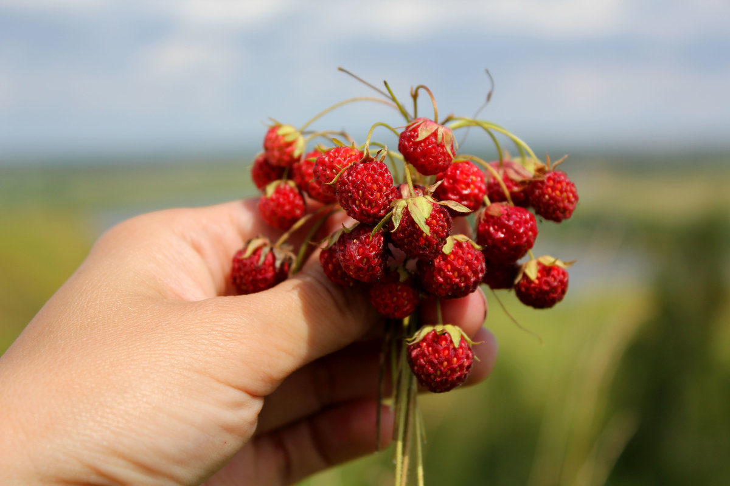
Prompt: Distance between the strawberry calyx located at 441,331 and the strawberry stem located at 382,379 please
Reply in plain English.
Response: Roughly 2.6 cm.

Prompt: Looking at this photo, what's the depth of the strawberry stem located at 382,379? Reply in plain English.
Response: That's 14.7 cm.

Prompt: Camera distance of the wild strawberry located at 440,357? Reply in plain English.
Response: Close to 12.5 cm.

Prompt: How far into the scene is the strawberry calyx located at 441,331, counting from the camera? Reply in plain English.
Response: About 12.8 cm from the camera.

